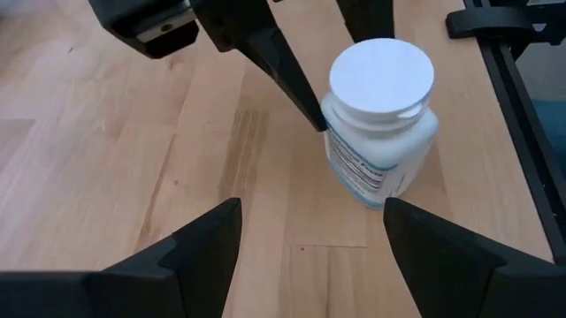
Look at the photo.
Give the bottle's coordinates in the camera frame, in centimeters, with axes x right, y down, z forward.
(3.5, -1.5, 10.4)
